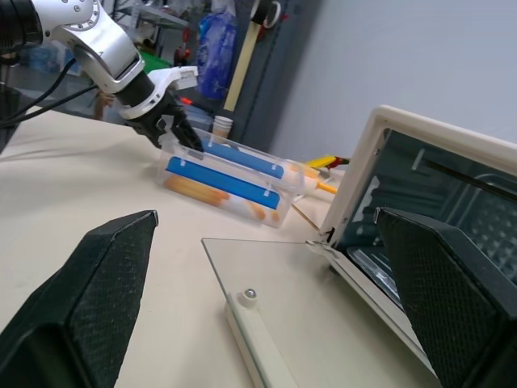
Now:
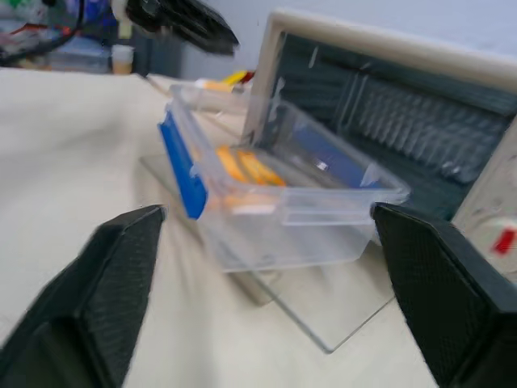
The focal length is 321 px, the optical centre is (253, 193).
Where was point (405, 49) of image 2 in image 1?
out of view
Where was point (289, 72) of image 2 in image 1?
[386, 172]
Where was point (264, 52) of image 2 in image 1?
[361, 147]
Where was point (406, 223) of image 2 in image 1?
on the gripper
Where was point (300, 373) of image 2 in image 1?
out of view
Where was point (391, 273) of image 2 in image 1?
on the gripper
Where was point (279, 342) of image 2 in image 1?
out of view
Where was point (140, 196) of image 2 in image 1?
[193, 278]
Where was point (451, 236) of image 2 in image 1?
on the gripper
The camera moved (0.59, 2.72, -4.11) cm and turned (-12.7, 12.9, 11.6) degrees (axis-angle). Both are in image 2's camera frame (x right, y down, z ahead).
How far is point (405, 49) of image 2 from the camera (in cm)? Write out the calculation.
Same point in image 1: out of view, so can't triangulate
Estimated depth ≈ 26.8 cm
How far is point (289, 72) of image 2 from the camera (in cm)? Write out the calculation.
Same point in image 1: (386, 172)
Lens distortion: small
Without the rotation = (386, 172) rotated by (12.7, -12.9, -11.6) degrees = (298, 83)
Parallax in y = 83 - 72 = 11 px
Pixels from centre = 83 - 193 = -110 px
Depth = (focal length · move down - pixels from centre · move ahead) / parallax = (321 · 2.72 - (-110) · (-4.11)) / 11 = (873.12 - 452.1) / 11 = 421.02 / 11 = 38.3 cm
